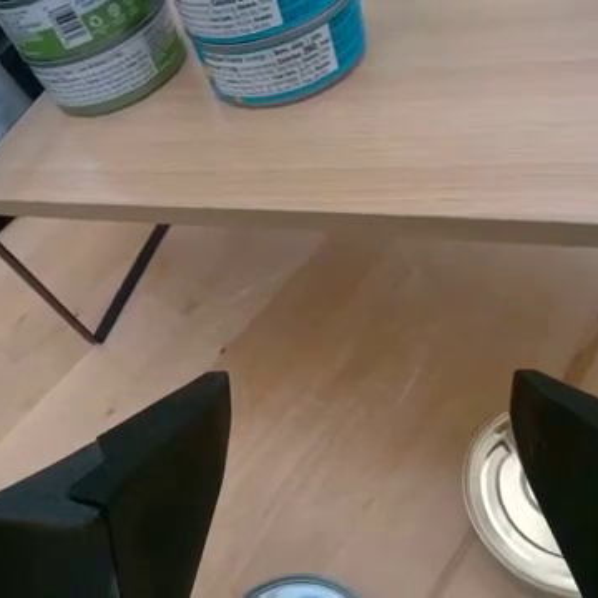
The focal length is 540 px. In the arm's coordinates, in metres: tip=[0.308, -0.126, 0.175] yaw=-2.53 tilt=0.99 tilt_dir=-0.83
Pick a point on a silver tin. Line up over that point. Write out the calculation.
Silver tin: at (505, 515)
Where the gripper would land: (414, 570)
Error right in the picture ≈ 0.042 m
Error up in the picture ≈ 0.012 m
Picture right, in the arm's axes = (cos(yaw), sin(yaw)) = (cos(-2.53), sin(-2.53)) = (-0.819, -0.574)
Picture up, in the arm's axes = (-sin(yaw), cos(yaw)) = (0.574, -0.819)
Move = error right × picture right + error up × picture up = 0.042 × (-0.819, -0.574) + 0.012 × (0.574, -0.819) = (-0.028, -0.034) m
New position = tip + move = (0.308, -0.126) + (-0.028, -0.034) = (0.280, -0.160) m
Length of the move = √((-0.028)² + (-0.034)²) = 0.044 m
Lined up before moving (within 0.02 m)? 0.044 ≥ 0.02, so no
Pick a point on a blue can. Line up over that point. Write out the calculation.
Blue can: at (269, 72)
Where the gripper would land: (414, 570)
Error right in the picture ≈ -0.036 m
Error up in the picture ≈ 0.177 m
Picture right, in the arm's axes = (cos(yaw), sin(yaw)) = (cos(-2.53), sin(-2.53)) = (-0.819, -0.574)
Picture up, in the arm's axes = (-sin(yaw), cos(yaw)) = (0.574, -0.819)
Move = error right × picture right + error up × picture up = -0.036 × (-0.819, -0.574) + 0.177 × (0.574, -0.819) = (0.131, -0.124) m
New position = tip + move = (0.308, -0.126) + (0.131, -0.124) = (0.439, -0.250) m
Length of the move = √(0.131² + (-0.124)²) = 0.180 m
Lined up before moving (within 0.02 m)? 0.180 ≥ 0.02, so no
